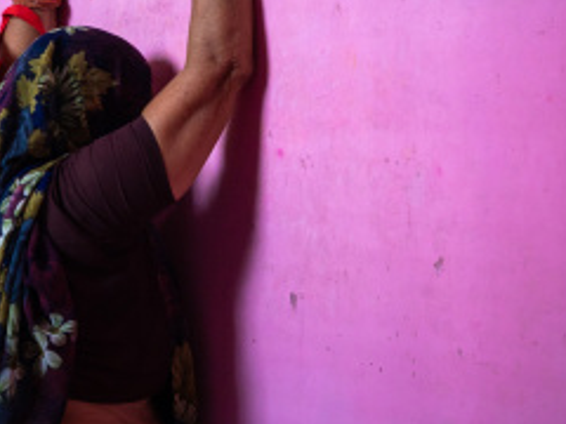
What does the maroon blouse sleeve measure across?

15.8 cm

